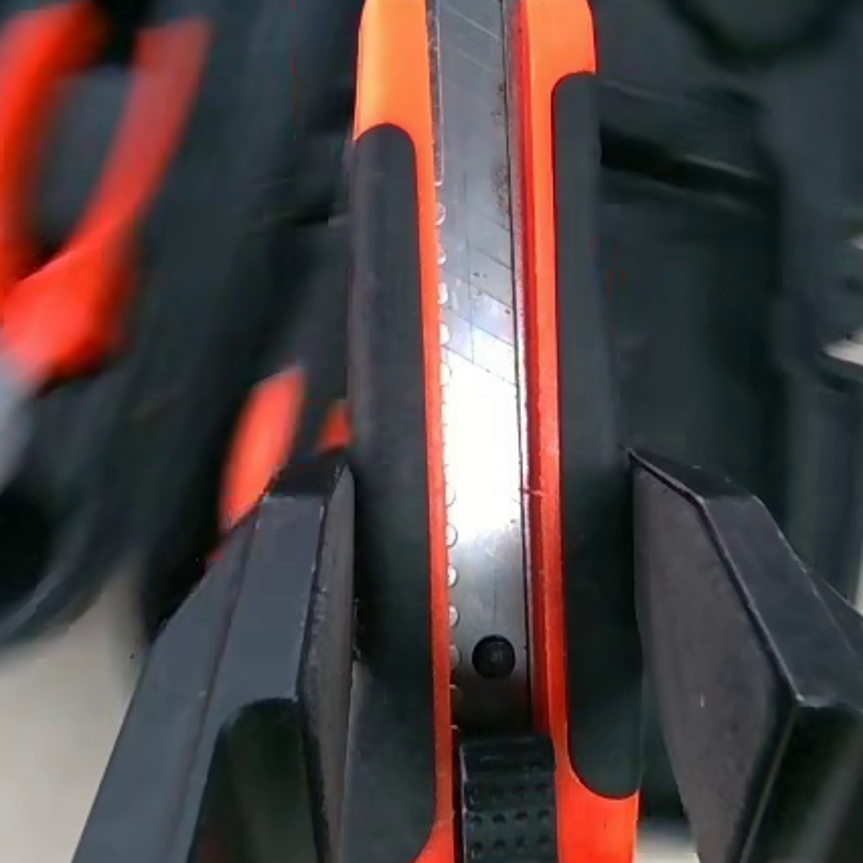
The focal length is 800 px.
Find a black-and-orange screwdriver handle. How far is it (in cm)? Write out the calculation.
Location: (584, 649)
Opposite edges: (528, 441), (617, 439)
Apparent size = sqrt((617 - 528)**2 + (441 - 439)**2) = 89 px
Actual size ~ 1.1 cm
Distance = focal length * actual size / apparent size = 800 * 1.1 / 89 = 9.9 cm
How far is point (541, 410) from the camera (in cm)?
9.7
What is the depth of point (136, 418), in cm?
15.3
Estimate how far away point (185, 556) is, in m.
0.15
